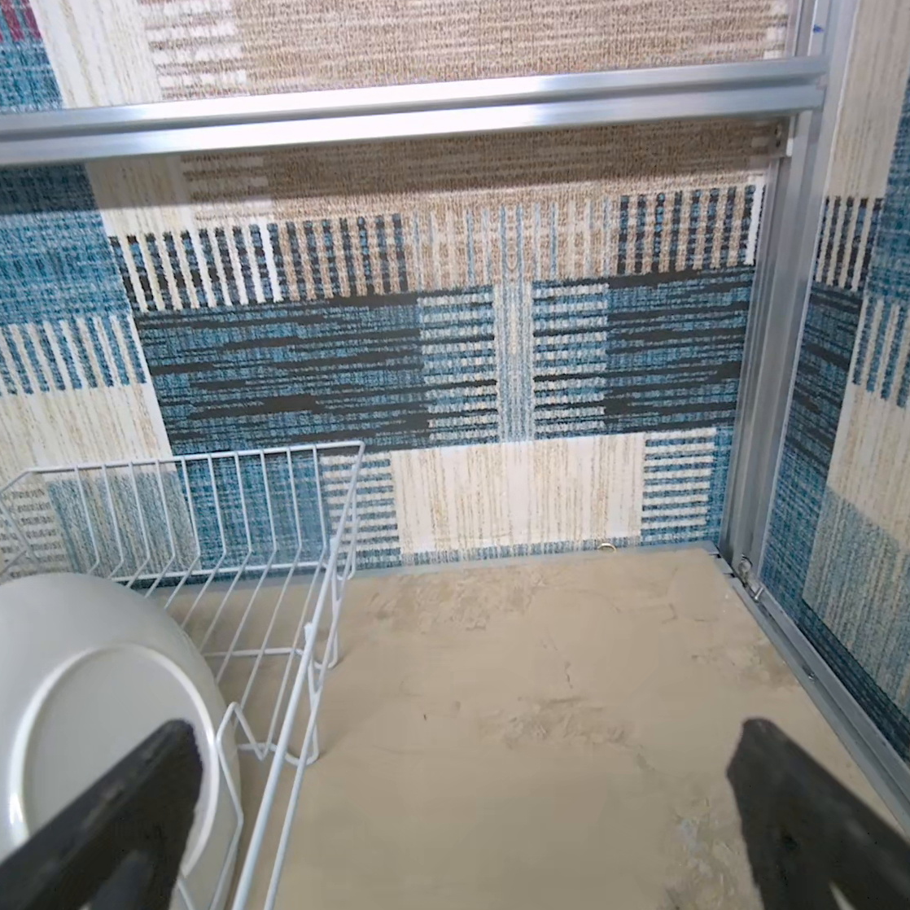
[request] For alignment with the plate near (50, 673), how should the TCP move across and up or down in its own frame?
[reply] The gripper should go 0.190 m to the left and 0.108 m down.
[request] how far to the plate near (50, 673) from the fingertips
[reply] Distance is 0.247 m.
